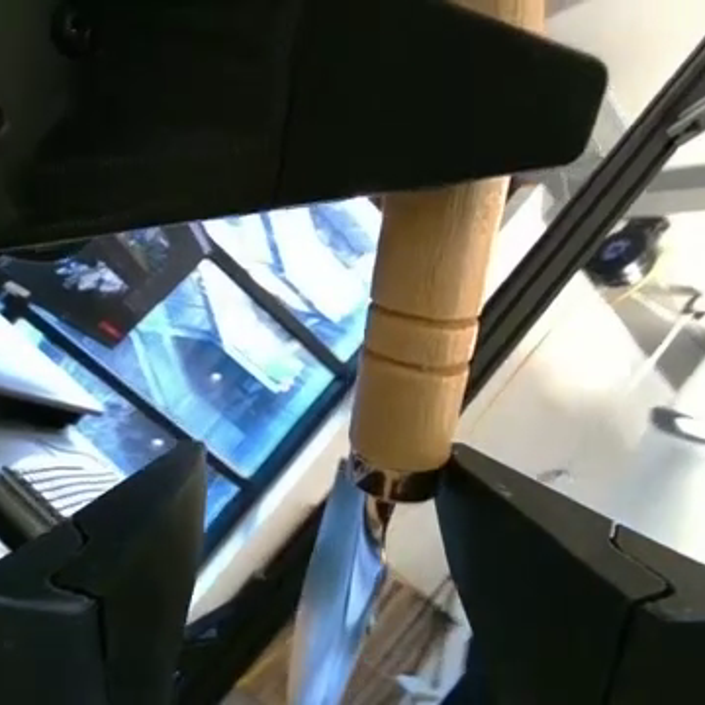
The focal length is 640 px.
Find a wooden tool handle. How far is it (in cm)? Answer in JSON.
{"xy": [439, 228], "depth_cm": 8.3}
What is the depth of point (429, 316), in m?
0.09
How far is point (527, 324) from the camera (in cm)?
52.9
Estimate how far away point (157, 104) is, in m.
0.08
